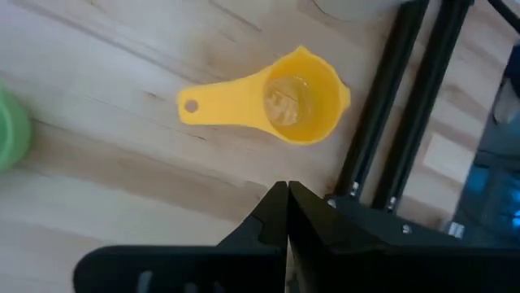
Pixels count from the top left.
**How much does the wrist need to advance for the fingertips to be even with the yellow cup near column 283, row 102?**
16.9 cm or so.

